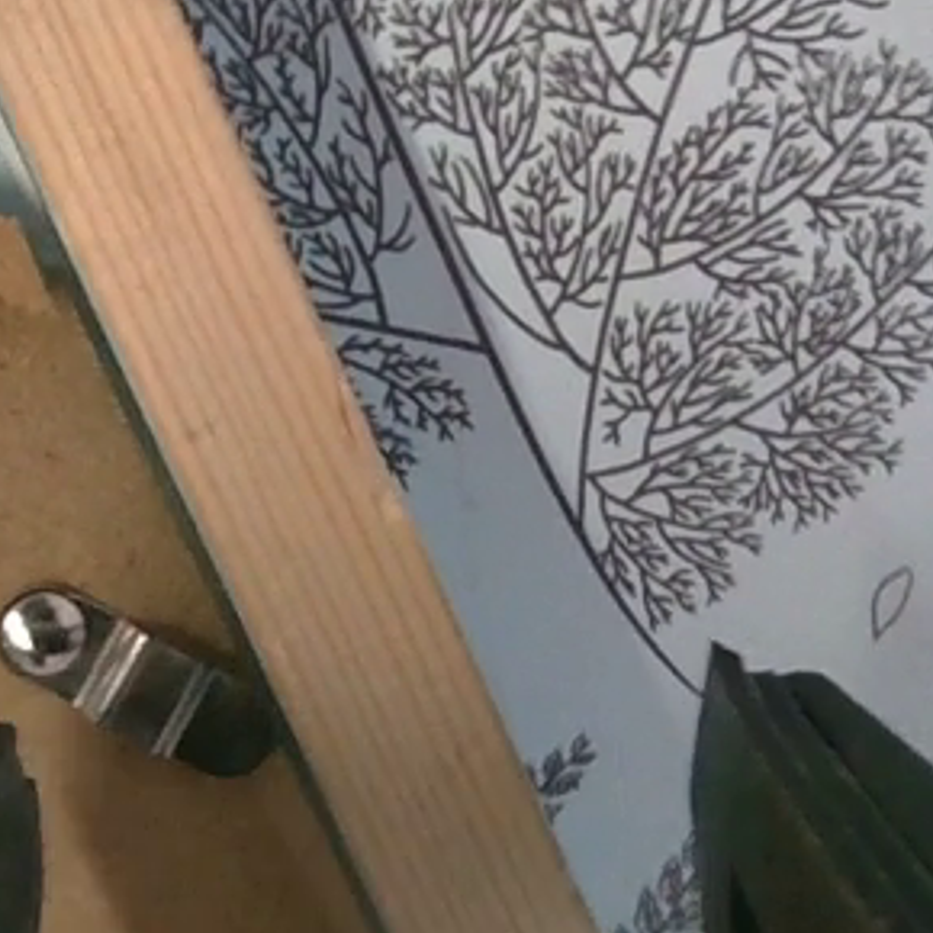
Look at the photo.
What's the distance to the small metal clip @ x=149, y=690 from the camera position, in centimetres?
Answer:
10.7
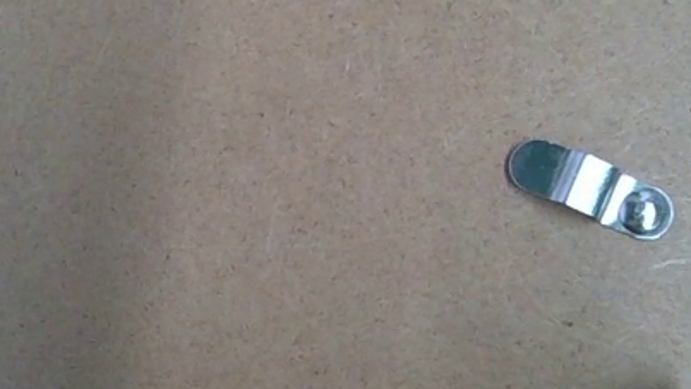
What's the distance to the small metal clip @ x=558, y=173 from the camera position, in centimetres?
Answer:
11.3
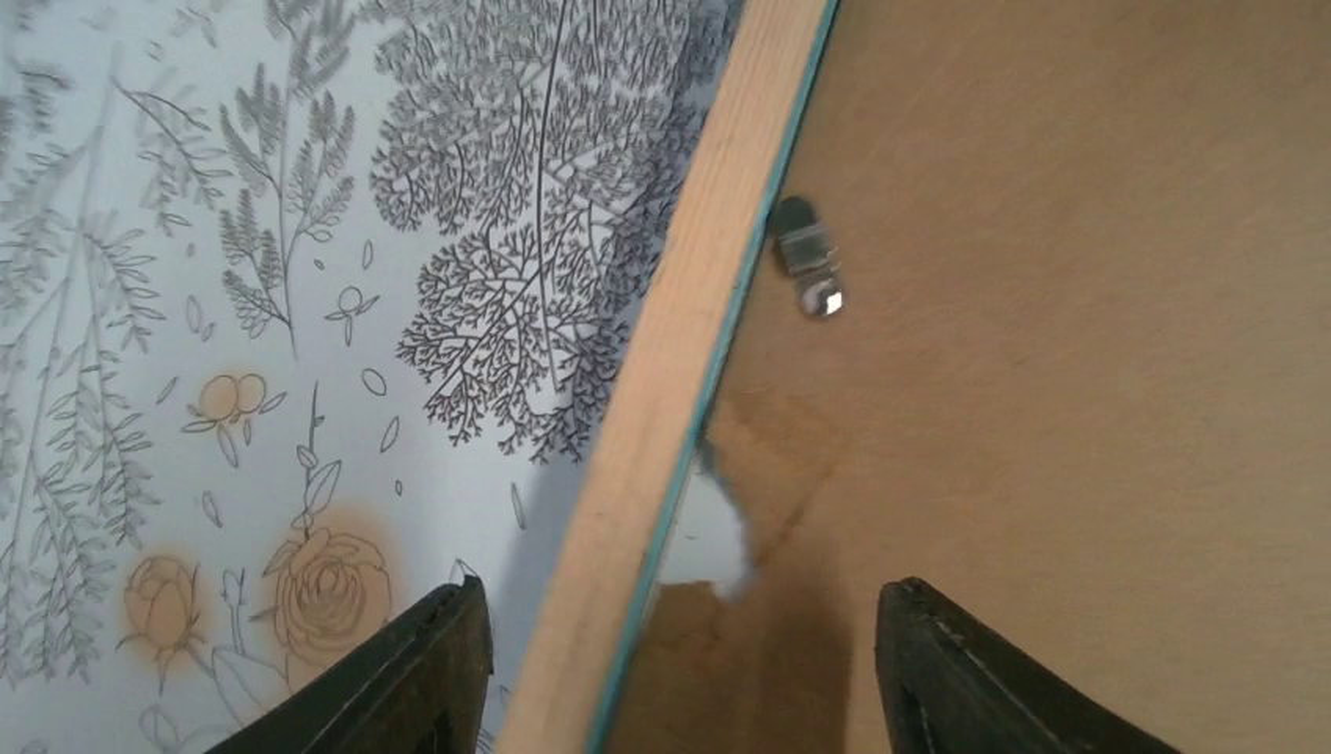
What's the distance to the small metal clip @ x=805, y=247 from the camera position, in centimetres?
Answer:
12.0
